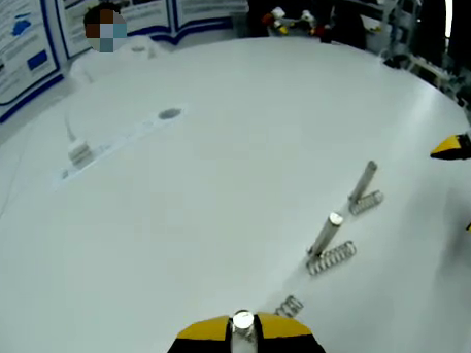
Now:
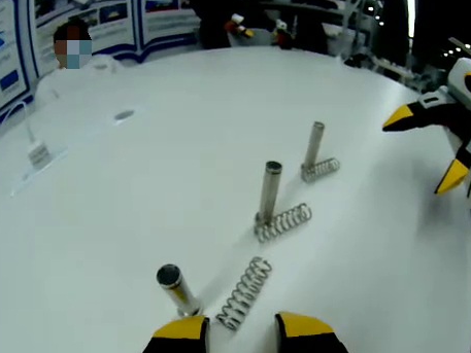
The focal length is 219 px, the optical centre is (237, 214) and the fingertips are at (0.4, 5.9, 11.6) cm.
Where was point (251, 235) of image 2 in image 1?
[303, 267]
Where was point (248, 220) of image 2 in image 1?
[301, 252]
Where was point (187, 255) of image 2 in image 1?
[234, 276]
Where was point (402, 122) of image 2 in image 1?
[448, 153]
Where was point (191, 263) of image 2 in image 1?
[238, 284]
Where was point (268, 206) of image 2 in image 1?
[322, 246]
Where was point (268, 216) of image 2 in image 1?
[319, 250]
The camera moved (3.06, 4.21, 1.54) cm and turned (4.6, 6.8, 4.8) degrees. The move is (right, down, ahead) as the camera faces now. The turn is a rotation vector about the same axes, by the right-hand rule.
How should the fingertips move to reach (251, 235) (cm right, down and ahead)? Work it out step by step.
In image 1: (303, 267)
Lens distortion: small
Without the rotation = (303, 267) rotated by (-4.6, -6.8, -4.8) degrees = (281, 280)
Parallax in y = 280 - 235 = 45 px
Pixels from centre = 280 - 214 = 66 px
Depth = (focal length · move down - pixels from centre · move ahead) / parallax = (219 · 4.21 - 66 · 1.54) / 45 = (921.99 - 101.64) / 45 = 820.35 / 45 = 18.2 cm
Right of the camera = (x - centre x) · depth / focal length = (251 - 237) · 18.2 / 219 = 1.2 cm
Down from the camera = (y - centre y) · depth / focal length = (235 - 214) · 18.2 / 219 = 1.7 cm
From the fingertips = (right, down, depth) - fingertips = (1.2, 1.7, 18.2) - (0.4, 5.9, 11.6) = (0.8, -4.2, 6.6) cm
Between the fingers? no
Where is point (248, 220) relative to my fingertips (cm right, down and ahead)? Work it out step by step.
In image 1: (301, 252)
Lens distortion: small
Without the rotation = (301, 252) rotated by (-4.6, -6.8, -4.8) degrees = (278, 265)
Parallax in y = 265 - 220 = 45 px
Pixels from centre = 265 - 214 = 51 px
Depth = (focal length · move down - pixels from centre · move ahead) / parallax = (219 · 4.21 - 51 · 1.54) / 45 = (921.99 - 78.54) / 45 = 843.45 / 45 = 18.7 cm
Right of the camera = (x - centre x) · depth / focal length = (248 - 237) · 18.7 / 219 = 0.9 cm
Down from the camera = (y - centre y) · depth / focal length = (220 - 214) · 18.7 / 219 = 0.5 cm
From the fingertips = (right, down, depth) - fingertips = (0.9, 0.5, 18.7) - (0.4, 5.9, 11.6) = (0.5, -5.4, 7.1) cm
Between the fingers? no
